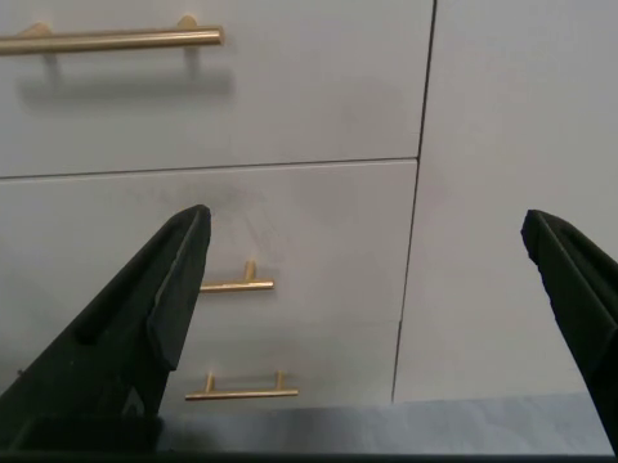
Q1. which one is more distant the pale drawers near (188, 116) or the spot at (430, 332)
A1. the spot at (430, 332)

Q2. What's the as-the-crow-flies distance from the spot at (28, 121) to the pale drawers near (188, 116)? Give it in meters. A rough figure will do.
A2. 0.11 meters

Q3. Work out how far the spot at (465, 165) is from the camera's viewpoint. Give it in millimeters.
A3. 347 millimeters

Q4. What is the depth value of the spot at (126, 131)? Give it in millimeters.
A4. 317 millimeters

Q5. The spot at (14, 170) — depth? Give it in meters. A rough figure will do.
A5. 0.34 meters

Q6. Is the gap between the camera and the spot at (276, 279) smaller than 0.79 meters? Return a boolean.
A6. true

